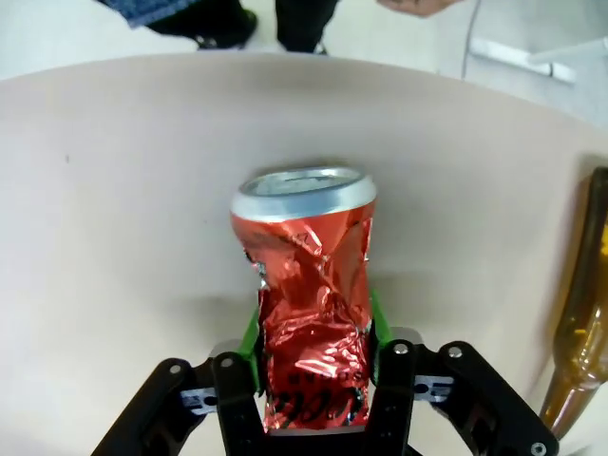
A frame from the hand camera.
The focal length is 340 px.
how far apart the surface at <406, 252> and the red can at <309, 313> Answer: 6.5 centimeters
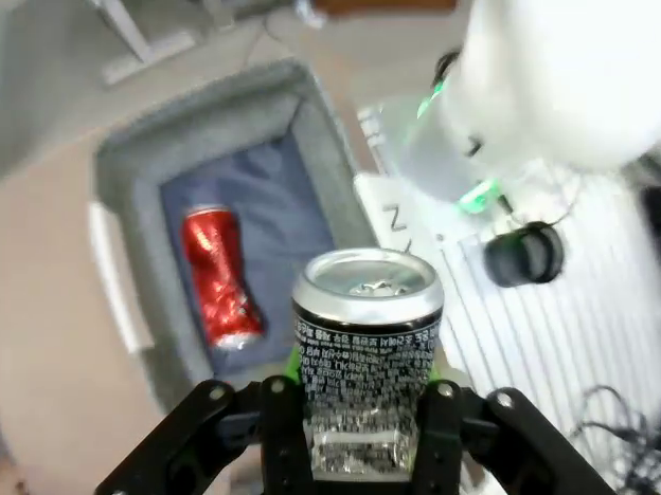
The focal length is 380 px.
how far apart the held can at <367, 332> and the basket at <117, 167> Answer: 34.3 centimeters
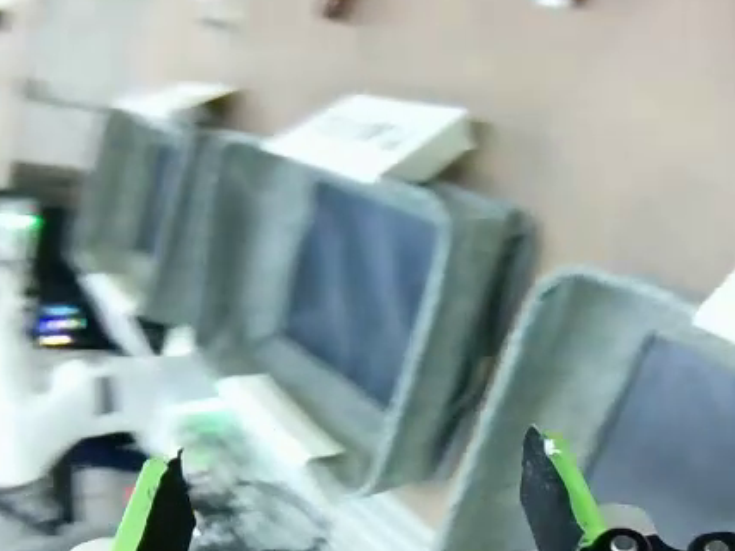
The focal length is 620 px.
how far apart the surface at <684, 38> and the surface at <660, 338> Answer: 19.7 centimeters
